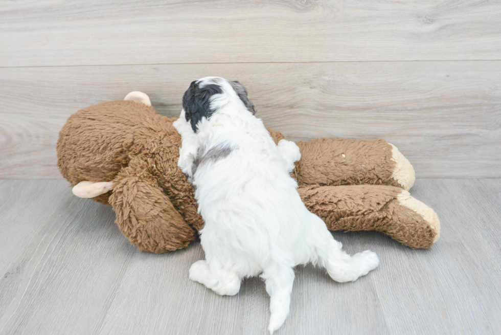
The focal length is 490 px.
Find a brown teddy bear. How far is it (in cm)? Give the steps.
Pixel: (169, 206)
Opposite edges: (59, 158), (435, 214)
Size in the image = √((435 - 59)² + (214 - 158)²) = 380 px
Real size ≈ 46.0 cm
Distance = focal length · real size / size in the image = 490 · 46.0 / 380 = 59.3 cm
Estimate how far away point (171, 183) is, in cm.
59.0
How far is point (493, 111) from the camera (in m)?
0.68
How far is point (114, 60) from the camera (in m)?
0.67
